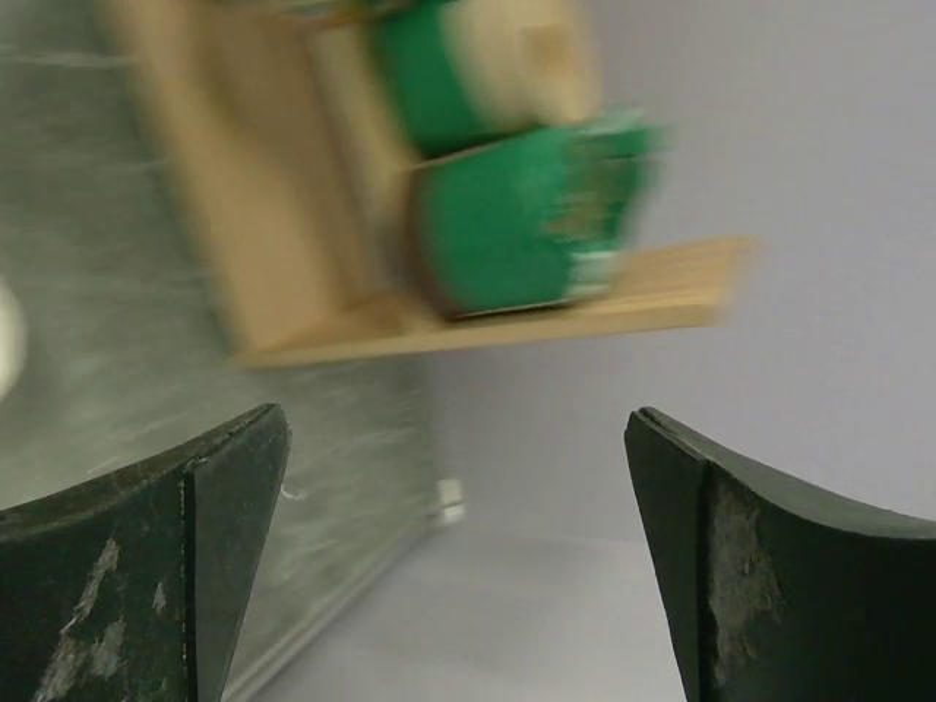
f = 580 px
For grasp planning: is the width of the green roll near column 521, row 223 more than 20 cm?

no

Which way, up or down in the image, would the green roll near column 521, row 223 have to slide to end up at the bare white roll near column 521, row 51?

up

